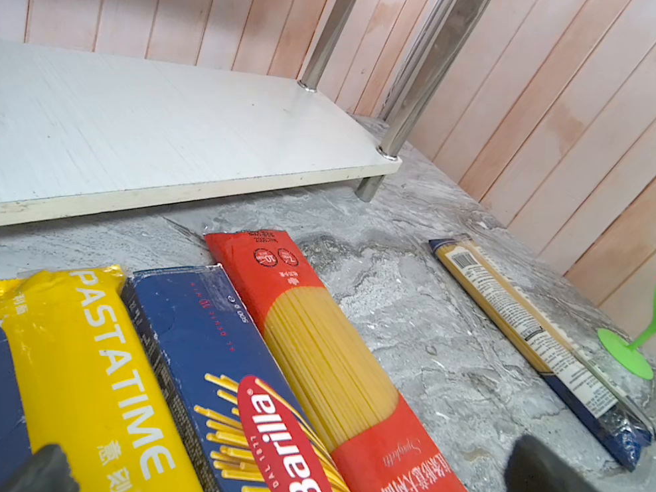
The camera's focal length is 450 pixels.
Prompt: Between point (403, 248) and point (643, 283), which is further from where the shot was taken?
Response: Point (643, 283).

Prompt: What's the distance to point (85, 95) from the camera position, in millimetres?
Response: 340 millimeters.

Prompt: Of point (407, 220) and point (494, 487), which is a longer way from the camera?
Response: Point (407, 220).

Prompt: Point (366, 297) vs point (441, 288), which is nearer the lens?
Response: Point (366, 297).

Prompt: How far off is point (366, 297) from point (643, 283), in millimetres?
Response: 532 millimeters.

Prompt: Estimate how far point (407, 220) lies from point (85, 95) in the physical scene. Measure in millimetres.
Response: 424 millimeters.

